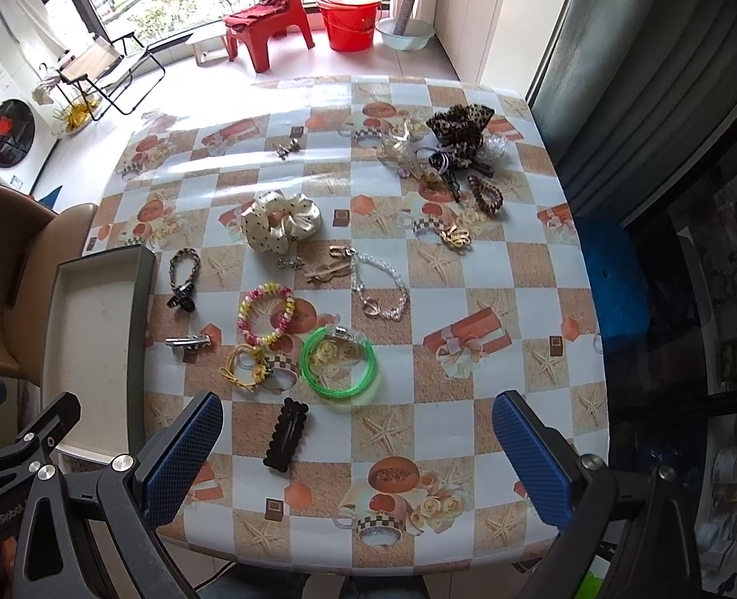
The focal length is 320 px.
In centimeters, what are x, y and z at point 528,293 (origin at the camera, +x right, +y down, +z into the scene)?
(20.0, -0.8, 36.5)

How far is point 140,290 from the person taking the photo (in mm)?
335

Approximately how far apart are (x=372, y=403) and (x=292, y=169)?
1.071 feet

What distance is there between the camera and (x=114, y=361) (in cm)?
32.5

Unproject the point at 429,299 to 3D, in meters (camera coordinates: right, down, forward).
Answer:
(0.070, 0.000, 0.362)

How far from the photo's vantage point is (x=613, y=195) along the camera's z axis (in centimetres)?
52.1

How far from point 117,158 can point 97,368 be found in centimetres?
152.9

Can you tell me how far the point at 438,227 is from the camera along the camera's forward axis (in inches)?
15.37

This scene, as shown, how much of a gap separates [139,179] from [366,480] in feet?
1.885

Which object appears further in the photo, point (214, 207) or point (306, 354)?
point (214, 207)

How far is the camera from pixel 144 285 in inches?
13.66

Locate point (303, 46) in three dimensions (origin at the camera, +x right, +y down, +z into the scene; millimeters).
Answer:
(-362, -1486, 1413)

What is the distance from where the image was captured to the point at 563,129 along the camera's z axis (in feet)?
1.402

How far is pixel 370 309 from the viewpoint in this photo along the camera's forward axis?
35.6 cm

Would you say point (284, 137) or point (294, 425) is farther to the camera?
point (284, 137)

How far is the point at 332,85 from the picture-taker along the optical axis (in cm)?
46.7

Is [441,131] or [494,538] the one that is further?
[441,131]

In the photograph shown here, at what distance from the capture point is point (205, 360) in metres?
0.335

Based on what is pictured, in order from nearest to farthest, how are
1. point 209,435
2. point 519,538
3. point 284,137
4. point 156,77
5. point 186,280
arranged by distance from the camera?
point 209,435 < point 519,538 < point 186,280 < point 284,137 < point 156,77

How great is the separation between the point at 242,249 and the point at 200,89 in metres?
1.635

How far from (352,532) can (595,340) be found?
1.240 ft

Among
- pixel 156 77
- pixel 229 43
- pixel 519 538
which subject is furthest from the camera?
pixel 156 77

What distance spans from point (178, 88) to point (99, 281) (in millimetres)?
1722
